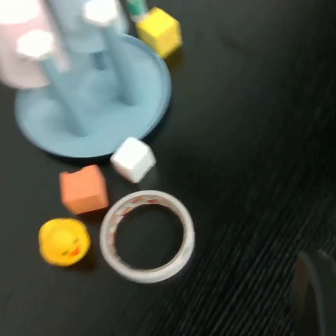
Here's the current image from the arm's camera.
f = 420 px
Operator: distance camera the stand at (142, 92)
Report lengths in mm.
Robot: The camera is 531 mm from the stand at (142, 92).
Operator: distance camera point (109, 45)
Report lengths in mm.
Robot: The camera is 434 mm from point (109, 45).
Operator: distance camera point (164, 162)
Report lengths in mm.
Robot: The camera is 479 mm from point (164, 162).
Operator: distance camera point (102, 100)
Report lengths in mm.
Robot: The camera is 533 mm from point (102, 100).
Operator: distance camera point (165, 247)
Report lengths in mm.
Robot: The camera is 428 mm from point (165, 247).
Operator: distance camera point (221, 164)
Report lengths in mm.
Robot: The camera is 469 mm from point (221, 164).
